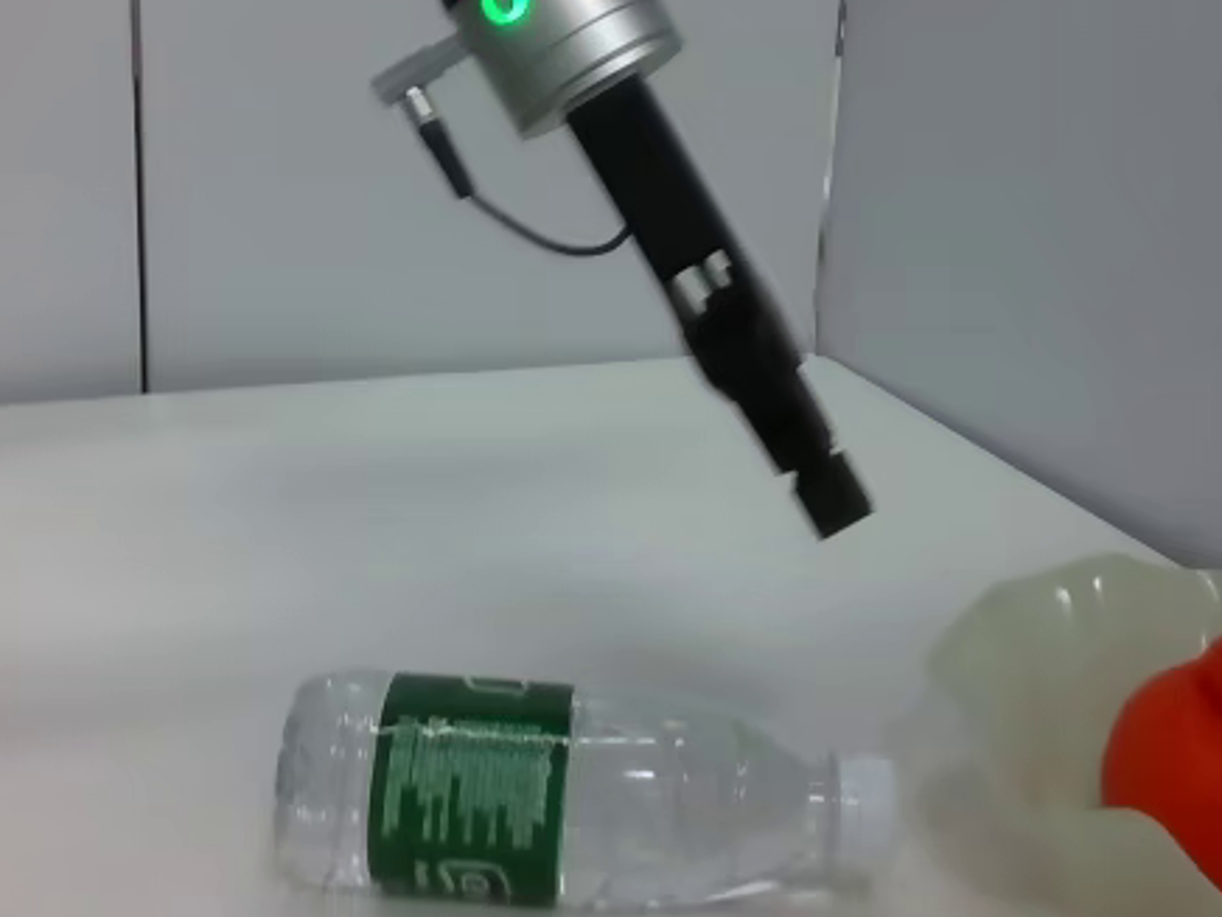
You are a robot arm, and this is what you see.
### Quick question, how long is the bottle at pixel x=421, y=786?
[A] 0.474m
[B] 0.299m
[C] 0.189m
[C]

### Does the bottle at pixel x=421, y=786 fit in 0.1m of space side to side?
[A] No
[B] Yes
[B]

